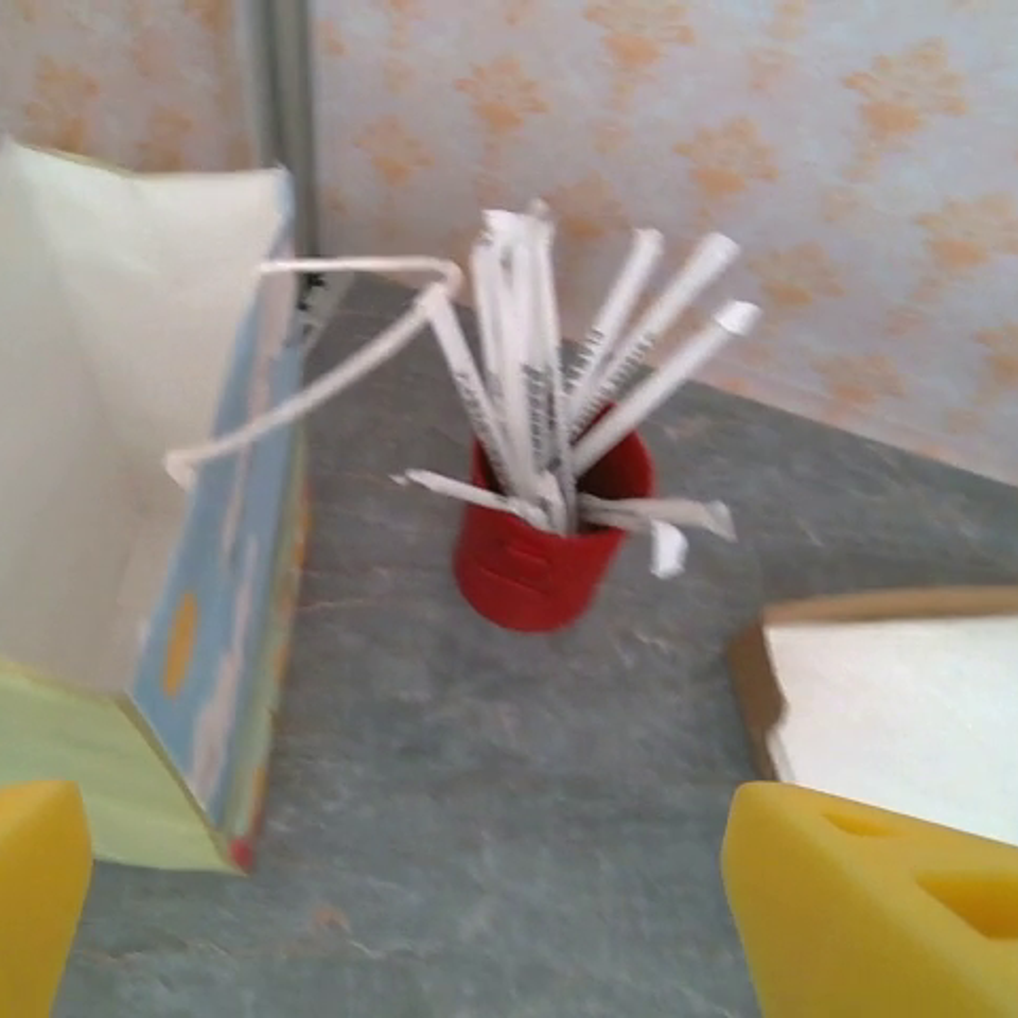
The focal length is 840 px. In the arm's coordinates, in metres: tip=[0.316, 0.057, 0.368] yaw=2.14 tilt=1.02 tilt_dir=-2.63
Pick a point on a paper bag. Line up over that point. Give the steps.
Paper bag: pixel (47, 552)
Where the gripper would land: (348, 987)
Error right in the image ≈ -0.147 m
Error up in the image ≈ 0.173 m
Image right, in the arm's axes = (cos(yaw), sin(yaw)) = (cos(2.14), sin(2.14)) = (-0.539, 0.842)
Image up, in the arm's axes = (-sin(yaw), cos(yaw)) = (-0.842, -0.539)
Move = error right × image right + error up × image up = -0.147 × (-0.539, 0.842) + 0.173 × (-0.842, -0.539) = (-0.066, -0.217) m
Target = tip + move = (0.316, 0.057) + (-0.066, -0.217) = (0.250, -0.160) m
Length of the move = √((-0.066)² + (-0.217)²) = 0.227 m
Already lined up (within 0.02 m)? 0.227 ≥ 0.02, so no
